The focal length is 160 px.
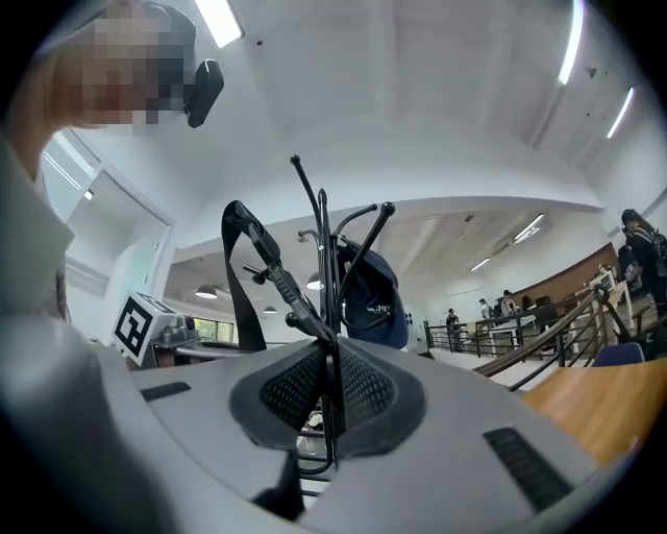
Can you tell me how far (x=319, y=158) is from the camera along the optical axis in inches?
55.73

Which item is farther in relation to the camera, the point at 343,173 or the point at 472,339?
the point at 472,339

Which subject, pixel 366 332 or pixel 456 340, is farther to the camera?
pixel 456 340

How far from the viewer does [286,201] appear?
47.16 inches

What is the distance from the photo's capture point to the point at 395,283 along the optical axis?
0.319m

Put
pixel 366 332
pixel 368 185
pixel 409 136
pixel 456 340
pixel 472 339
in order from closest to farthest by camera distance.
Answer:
1. pixel 366 332
2. pixel 368 185
3. pixel 409 136
4. pixel 472 339
5. pixel 456 340

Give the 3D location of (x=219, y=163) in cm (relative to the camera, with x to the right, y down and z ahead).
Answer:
(-155.2, -135.5, 162.8)

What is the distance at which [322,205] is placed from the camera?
415mm

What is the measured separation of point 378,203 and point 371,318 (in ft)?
2.985

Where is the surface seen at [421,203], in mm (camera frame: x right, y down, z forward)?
(635, -437, 1026)

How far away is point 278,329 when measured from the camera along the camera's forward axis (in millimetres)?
5401

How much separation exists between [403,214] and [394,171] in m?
0.402

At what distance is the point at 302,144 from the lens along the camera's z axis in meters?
1.582

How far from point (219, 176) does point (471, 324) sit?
5664mm

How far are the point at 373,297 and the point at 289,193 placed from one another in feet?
3.980

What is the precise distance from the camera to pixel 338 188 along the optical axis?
3.848 feet

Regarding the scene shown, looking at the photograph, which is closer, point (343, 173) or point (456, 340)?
point (343, 173)

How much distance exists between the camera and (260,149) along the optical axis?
5.428 ft

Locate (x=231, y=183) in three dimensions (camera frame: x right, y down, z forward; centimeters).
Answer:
(-119.6, -94.0, 152.8)

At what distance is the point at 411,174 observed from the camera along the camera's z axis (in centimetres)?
112.6

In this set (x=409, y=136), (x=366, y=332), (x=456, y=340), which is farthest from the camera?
(x=456, y=340)

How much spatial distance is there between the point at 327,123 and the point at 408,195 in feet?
5.167

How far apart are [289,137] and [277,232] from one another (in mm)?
1442
